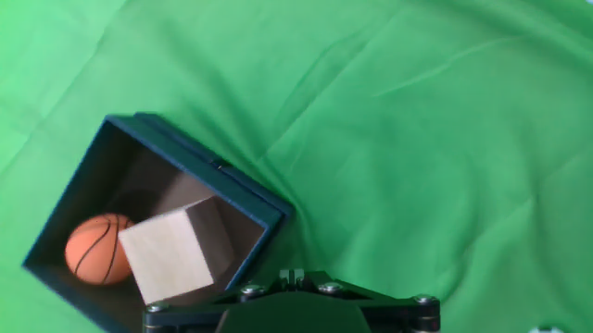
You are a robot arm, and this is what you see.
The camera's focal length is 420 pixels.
> Where would you grab the box at [149, 171], its right or left side, to pull it out toward the nearest side edge of the image?
left
> Does the wooden block at [178, 248] fall inside the right half of the frame?
no
> With 12 o'clock as straight ahead, which is closer to the direction of the orange basketball for a viewer in front of the camera looking back at it: 3 o'clock or 9 o'clock?
3 o'clock
